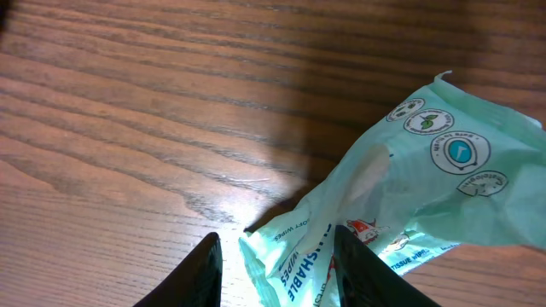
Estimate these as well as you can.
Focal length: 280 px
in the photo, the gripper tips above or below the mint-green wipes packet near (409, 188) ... Below
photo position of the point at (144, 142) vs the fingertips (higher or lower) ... Higher
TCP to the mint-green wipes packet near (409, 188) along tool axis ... 10 millimetres
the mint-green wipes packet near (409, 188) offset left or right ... Right 48 millimetres
